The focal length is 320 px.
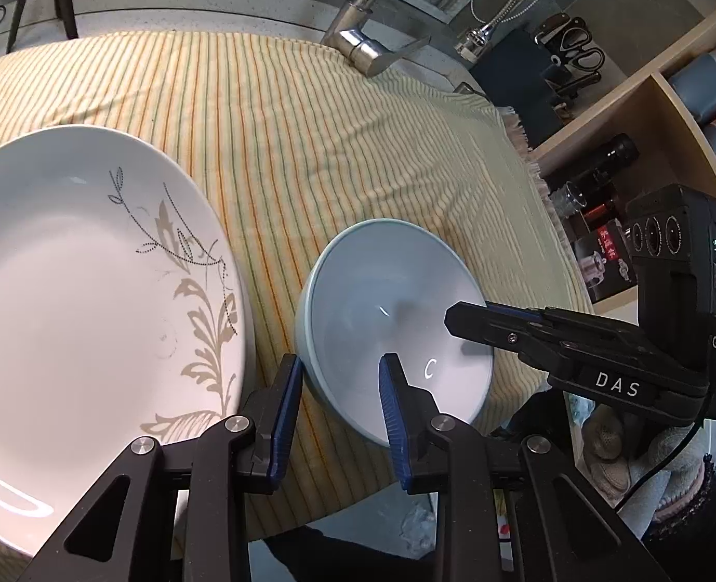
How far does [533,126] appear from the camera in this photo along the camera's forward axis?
0.464 metres

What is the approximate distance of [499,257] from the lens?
317 millimetres

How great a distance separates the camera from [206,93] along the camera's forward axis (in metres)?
0.192

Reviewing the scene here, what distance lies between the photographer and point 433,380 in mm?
163

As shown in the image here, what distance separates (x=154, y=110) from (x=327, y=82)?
0.577 feet

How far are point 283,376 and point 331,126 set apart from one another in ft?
0.728

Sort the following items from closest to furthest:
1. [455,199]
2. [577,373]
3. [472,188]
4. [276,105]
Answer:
[577,373], [276,105], [455,199], [472,188]

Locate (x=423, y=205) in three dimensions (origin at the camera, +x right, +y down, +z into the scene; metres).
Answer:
(0.058, -0.075, 0.271)

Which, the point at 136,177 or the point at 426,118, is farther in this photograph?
the point at 426,118

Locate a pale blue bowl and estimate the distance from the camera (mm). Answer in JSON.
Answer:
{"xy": [390, 320], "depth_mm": 171}

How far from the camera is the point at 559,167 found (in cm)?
47.5

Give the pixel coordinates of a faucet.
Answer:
(363, 33)

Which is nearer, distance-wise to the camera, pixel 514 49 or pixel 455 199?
pixel 455 199

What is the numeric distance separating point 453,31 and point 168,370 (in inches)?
30.37

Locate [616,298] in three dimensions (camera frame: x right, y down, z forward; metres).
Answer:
(0.410, 0.016, 0.384)

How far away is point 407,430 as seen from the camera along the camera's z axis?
78 mm

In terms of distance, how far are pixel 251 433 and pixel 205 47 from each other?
322mm

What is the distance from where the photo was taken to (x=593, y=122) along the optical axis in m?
0.359

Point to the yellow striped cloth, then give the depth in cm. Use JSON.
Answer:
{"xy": [322, 132], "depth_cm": 23.9}

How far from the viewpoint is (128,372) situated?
99 mm
